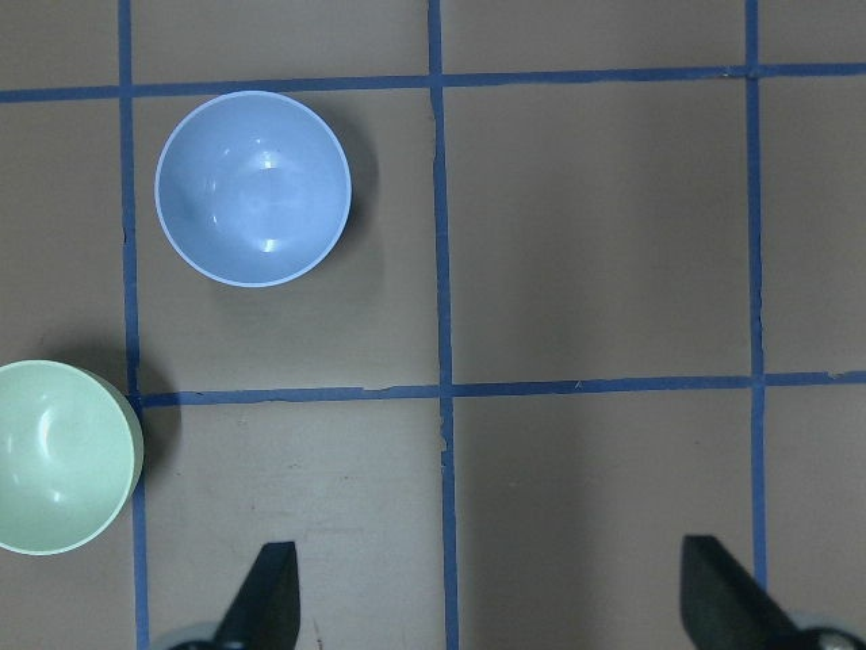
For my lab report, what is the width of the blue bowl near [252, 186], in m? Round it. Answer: 0.14 m
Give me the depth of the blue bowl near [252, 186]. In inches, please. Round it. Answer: 19 in
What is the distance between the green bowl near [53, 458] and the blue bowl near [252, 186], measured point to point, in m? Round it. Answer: 0.26 m
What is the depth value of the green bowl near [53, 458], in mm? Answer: 482 mm
